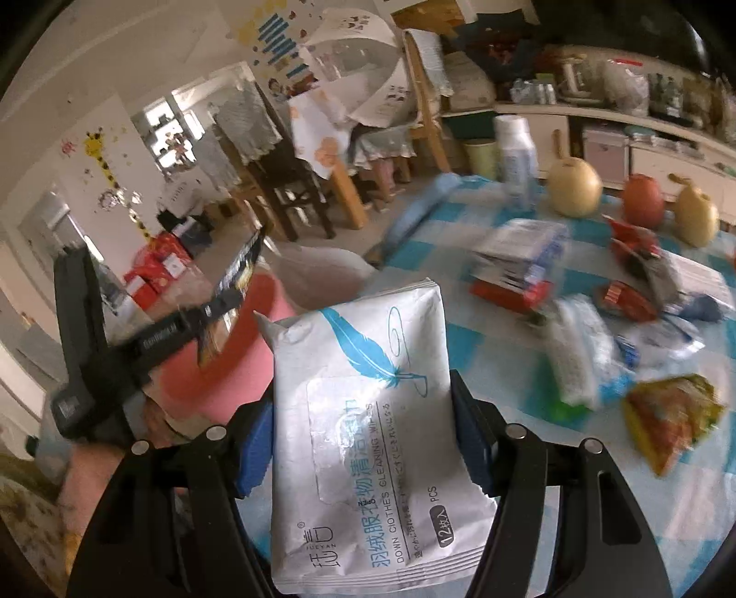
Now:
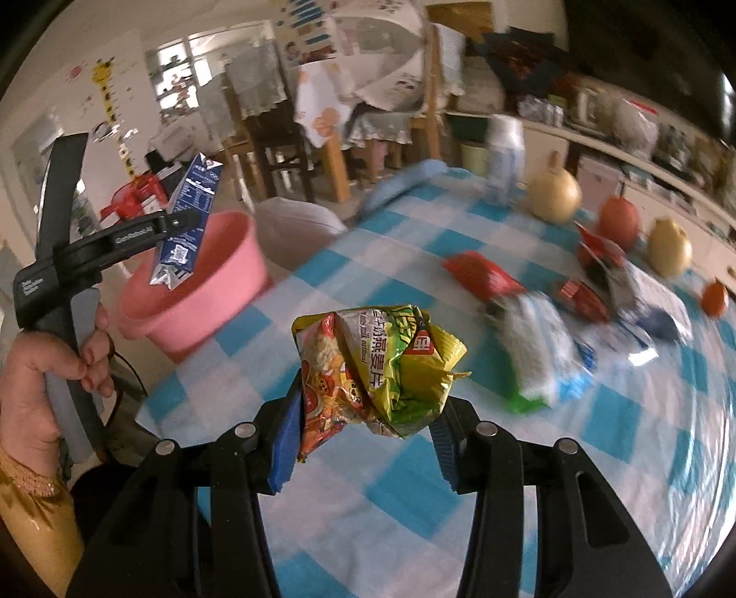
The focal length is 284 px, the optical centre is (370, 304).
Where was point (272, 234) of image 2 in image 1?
[301, 287]
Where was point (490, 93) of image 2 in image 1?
[478, 86]
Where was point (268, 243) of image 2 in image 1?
[299, 294]
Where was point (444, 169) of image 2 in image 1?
[458, 181]
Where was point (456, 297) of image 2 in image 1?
[502, 327]
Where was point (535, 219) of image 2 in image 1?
[561, 218]
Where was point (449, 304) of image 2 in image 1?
[496, 337]
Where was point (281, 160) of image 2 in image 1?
[292, 197]
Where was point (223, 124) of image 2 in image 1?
[226, 174]
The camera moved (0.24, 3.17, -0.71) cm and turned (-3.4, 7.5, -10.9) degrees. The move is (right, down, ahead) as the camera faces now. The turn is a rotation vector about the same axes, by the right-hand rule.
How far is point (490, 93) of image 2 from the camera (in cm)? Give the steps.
Match in image 1: (478, 86)
Lens distortion: too large to triangulate
Depth by eye ≈ 103.4 cm
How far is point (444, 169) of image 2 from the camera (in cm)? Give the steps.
Match in image 1: (458, 181)
Lens distortion: too large to triangulate
Depth by eye ≈ 48.5 cm
